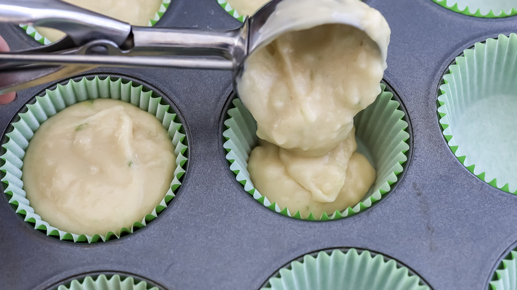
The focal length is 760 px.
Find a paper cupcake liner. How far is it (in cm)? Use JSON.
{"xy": [367, 132], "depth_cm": 31.8}
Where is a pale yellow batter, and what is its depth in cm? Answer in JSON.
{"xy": [98, 167], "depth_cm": 28.2}
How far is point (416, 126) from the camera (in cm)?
29.1
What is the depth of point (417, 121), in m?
0.292
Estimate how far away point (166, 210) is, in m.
0.277
